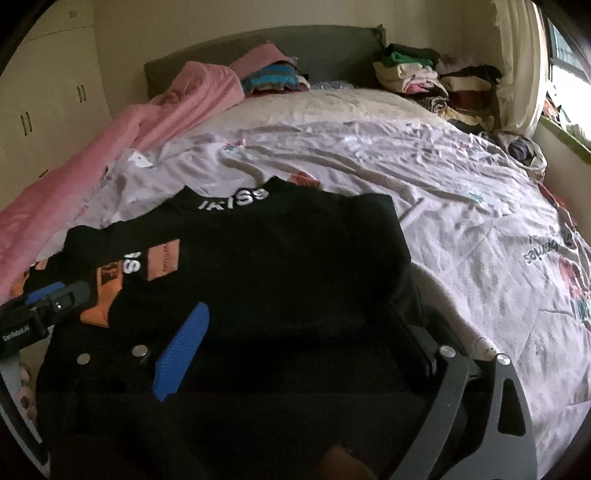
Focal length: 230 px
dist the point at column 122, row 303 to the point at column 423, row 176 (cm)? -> Close to 44.3 cm.
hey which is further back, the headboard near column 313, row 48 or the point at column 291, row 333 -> The headboard near column 313, row 48 lies farther out.
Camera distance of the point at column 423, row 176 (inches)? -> It's roughly 12.6 in from the lens.
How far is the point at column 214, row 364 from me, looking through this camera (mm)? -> 137 mm or so.
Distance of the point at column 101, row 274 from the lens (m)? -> Roughly 0.195 m from the viewpoint.
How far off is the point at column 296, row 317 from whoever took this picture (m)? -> I'd say 0.162 m.
